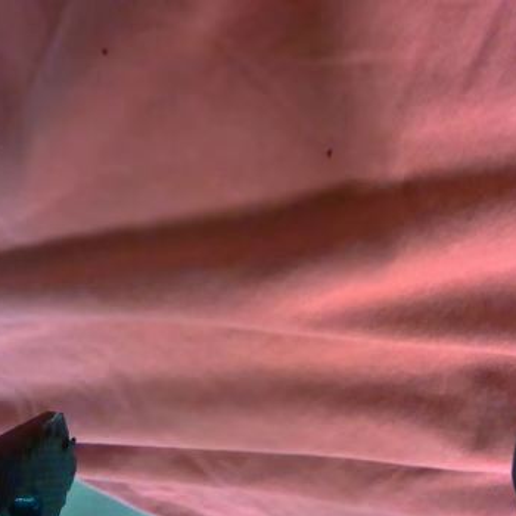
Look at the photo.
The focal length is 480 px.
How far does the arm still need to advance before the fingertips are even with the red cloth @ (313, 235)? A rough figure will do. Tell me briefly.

73 millimeters forward.

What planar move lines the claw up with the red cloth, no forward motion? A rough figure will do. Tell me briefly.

6 millimeters right and 15 millimeters up, then it's aligned.

